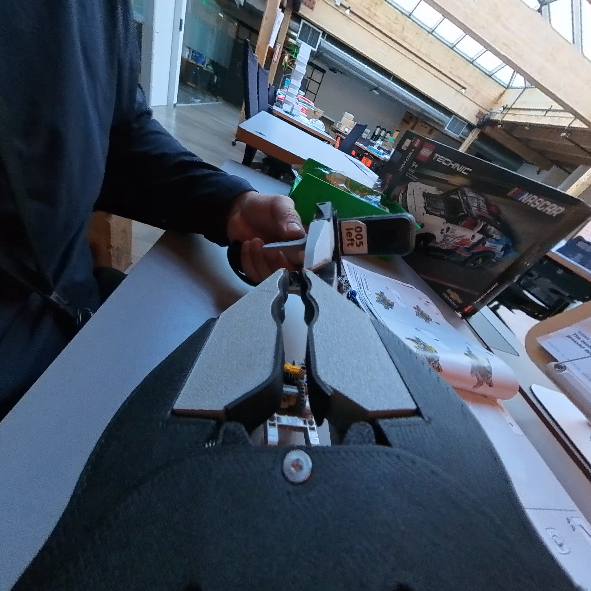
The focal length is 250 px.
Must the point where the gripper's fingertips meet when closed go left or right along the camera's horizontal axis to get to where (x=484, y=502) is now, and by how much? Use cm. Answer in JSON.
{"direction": "right", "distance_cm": 3.7}

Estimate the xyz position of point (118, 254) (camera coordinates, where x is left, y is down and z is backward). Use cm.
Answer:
(75.0, -17.4, -105.3)

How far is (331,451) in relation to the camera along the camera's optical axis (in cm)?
5.2

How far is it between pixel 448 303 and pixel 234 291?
1.606 ft

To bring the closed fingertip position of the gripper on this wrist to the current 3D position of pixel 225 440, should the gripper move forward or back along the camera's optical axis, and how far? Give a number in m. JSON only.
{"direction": "back", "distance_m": 0.096}

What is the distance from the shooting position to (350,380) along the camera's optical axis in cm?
7.2

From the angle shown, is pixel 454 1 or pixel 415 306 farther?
pixel 454 1

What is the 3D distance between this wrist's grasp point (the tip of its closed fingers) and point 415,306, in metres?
0.395

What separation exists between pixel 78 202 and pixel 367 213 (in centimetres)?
48.4

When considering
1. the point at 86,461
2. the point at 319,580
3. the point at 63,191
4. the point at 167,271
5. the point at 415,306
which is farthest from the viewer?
the point at 415,306

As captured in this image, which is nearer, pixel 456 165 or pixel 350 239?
pixel 350 239

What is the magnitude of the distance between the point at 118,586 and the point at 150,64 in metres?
5.011

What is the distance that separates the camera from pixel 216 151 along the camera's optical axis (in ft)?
11.006

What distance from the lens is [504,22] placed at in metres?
3.706

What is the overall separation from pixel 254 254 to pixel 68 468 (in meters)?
0.200

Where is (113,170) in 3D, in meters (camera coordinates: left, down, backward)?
(0.225, -0.155, -0.306)

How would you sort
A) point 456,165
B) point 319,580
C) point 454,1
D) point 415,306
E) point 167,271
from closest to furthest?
point 319,580 → point 167,271 → point 415,306 → point 456,165 → point 454,1

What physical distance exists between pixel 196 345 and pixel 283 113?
345.9 centimetres

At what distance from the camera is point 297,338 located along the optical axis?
0.941ft

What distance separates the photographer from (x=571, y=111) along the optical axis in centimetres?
462.0

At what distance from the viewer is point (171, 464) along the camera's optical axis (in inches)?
1.97

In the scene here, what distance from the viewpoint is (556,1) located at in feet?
13.614

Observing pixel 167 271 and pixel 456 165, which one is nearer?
pixel 167 271

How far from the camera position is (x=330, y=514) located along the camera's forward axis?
0.142 feet

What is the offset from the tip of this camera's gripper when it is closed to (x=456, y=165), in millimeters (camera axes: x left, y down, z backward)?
(-372, -286, -420)

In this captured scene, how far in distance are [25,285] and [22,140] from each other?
0.313 feet

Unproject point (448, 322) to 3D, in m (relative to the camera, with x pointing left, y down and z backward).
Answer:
(-0.300, 0.053, -0.486)
